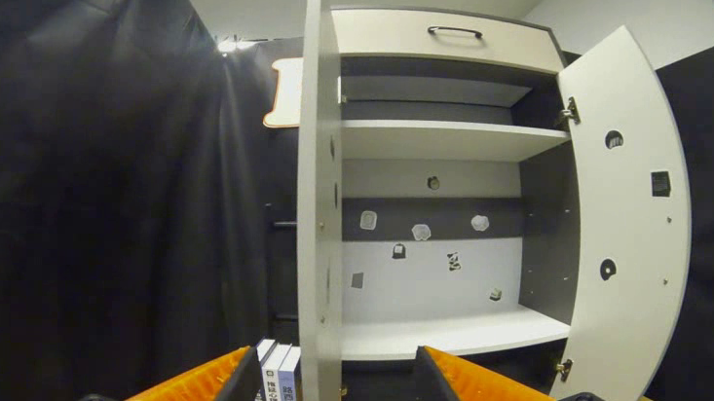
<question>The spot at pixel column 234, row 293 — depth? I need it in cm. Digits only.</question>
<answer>90.3</answer>
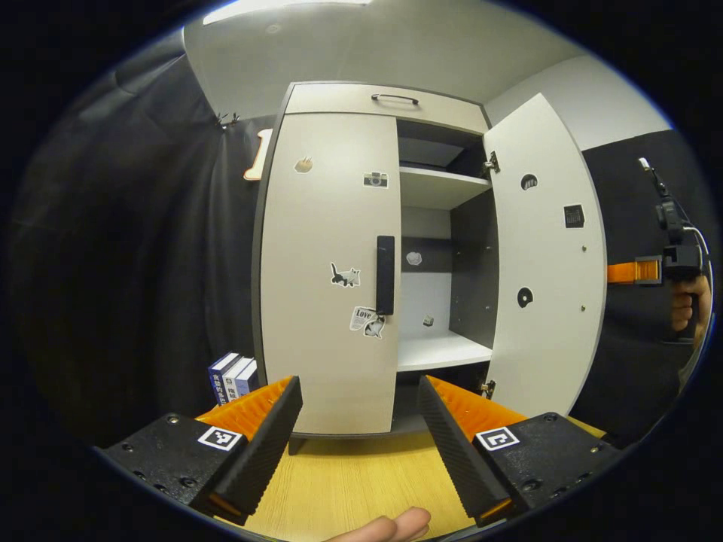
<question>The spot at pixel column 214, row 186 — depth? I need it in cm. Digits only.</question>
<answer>81.5</answer>
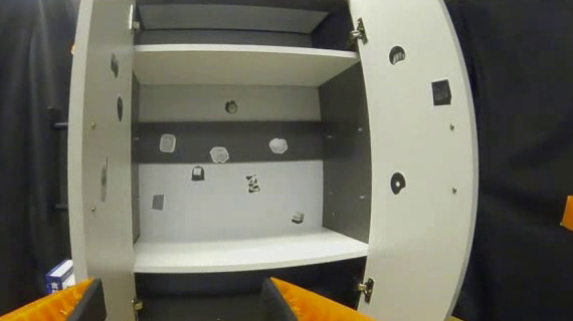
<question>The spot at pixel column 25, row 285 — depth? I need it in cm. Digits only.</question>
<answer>68.3</answer>
